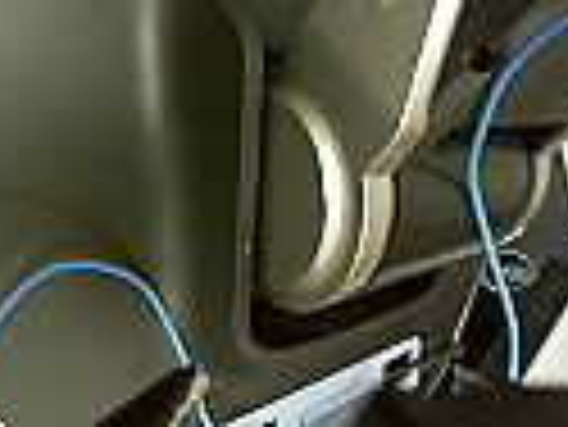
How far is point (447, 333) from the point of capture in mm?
416

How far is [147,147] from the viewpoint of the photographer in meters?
0.203

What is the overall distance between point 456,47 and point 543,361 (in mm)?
1072

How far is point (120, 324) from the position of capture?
207mm

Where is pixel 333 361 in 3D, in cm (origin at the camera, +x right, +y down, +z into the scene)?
(3.8, 11.4, 31.6)

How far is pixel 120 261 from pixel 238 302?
0.065 m

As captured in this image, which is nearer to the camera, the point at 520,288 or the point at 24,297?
the point at 24,297

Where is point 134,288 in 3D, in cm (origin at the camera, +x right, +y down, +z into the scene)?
(-7.9, 4.0, 20.8)

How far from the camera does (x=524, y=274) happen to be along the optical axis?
113.6cm

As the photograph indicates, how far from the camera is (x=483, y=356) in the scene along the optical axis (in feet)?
3.569

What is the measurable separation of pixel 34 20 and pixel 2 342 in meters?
0.143

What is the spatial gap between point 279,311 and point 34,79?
0.198m

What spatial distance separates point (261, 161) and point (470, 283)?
313 millimetres

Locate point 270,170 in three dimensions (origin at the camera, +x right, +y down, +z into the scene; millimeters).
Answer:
(-7, -21, 201)

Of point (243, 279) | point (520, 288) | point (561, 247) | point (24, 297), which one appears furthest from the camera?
point (561, 247)

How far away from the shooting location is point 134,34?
192 millimetres

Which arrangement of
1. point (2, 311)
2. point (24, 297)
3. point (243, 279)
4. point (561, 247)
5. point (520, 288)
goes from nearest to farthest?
point (2, 311), point (24, 297), point (243, 279), point (520, 288), point (561, 247)

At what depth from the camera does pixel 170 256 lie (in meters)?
0.217

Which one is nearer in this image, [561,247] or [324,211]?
[324,211]

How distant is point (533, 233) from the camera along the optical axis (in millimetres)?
1366

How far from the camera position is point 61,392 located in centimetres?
19.2

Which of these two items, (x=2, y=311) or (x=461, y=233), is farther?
(x=461, y=233)

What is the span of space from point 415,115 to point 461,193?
0.215 feet
